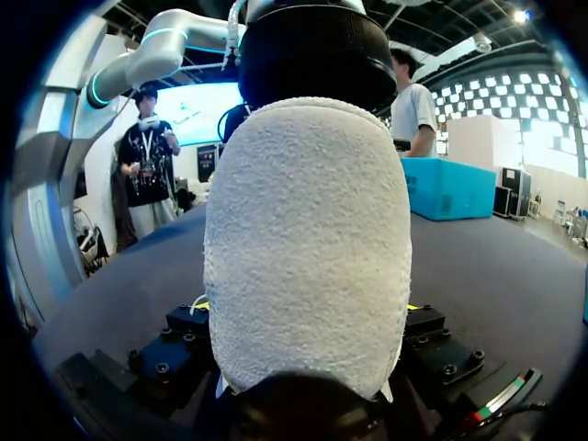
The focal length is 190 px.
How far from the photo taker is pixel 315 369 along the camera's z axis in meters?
0.038

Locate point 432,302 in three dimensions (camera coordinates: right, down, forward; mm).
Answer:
(115, 70, 140)

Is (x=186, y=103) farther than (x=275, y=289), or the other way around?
(x=186, y=103)

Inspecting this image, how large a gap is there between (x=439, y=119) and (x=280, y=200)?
6.539m

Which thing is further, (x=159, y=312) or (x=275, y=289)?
(x=159, y=312)

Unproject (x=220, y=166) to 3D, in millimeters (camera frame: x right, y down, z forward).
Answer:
(-28, -19, 55)

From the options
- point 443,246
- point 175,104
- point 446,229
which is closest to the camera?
point 443,246

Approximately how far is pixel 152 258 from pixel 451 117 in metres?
6.335

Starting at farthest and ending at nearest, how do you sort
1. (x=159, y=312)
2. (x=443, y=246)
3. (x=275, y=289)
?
1. (x=443, y=246)
2. (x=159, y=312)
3. (x=275, y=289)

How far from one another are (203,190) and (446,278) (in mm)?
4766

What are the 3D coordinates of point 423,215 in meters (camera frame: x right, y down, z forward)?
(0.280, -0.025, 0.405)

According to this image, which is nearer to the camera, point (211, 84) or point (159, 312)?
point (159, 312)

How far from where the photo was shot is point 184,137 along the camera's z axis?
145.4 cm

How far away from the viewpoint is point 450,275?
6.88 inches

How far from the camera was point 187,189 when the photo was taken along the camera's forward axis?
3.246 meters

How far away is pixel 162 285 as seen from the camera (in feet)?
0.548

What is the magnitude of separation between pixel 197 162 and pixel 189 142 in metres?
3.090

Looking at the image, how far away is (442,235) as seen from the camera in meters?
0.290

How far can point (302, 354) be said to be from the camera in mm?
40

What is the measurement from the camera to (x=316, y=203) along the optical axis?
4.7cm

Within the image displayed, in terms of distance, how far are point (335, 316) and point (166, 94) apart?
226.5cm

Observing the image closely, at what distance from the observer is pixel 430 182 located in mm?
370

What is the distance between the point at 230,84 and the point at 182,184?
2.301 metres
